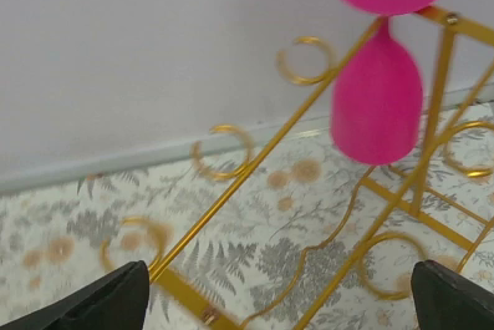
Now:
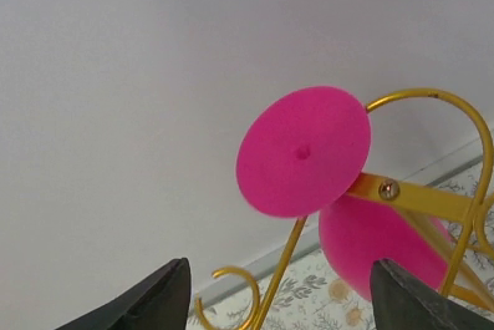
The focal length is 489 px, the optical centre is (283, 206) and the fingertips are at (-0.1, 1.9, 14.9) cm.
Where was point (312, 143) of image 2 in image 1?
out of view
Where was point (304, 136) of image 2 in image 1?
out of view
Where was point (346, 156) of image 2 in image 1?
out of view
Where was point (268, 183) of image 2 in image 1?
out of view
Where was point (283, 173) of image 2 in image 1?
out of view
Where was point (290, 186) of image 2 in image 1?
out of view
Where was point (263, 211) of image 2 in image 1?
[356, 6]
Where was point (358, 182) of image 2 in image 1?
[426, 10]
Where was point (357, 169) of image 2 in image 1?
[428, 1]
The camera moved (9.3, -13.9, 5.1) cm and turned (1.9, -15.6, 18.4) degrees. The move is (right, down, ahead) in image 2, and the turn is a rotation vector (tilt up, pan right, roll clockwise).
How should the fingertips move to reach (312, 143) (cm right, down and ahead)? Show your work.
Same point in image 1: out of view, so can't triangulate
Estimated depth ≈ 24.7 cm
Right of the camera = (x − centre x) × depth ÷ focal length = (312 − 283) × 24.7 ÷ 489 = 1.5 cm
Down from the camera = (y − centre y) × depth ÷ focal length = (143 − 206) × 24.7 ÷ 489 = -3.2 cm
From the fingertips = (right, down, depth) − fingertips = (1.5, -3.2, 24.7) − (-0.1, 1.9, 14.9) = (1.6, -5.1, 9.8) cm
Would closing now pinch that exact spot? no
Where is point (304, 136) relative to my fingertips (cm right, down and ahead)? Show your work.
Same point in image 1: out of view, so can't triangulate
Estimated depth ≈ 25.1 cm
Right of the camera = (x − centre x) × depth ÷ focal length = (304 − 283) × 25.1 ÷ 489 = 1.1 cm
Down from the camera = (y − centre y) × depth ÷ focal length = (136 − 206) × 25.1 ÷ 489 = -3.6 cm
From the fingertips = (right, down, depth) − fingertips = (1.1, -3.6, 25.1) − (-0.1, 1.9, 14.9) = (1.2, -5.5, 10.2) cm
Would closing now pinch that exact spot? no
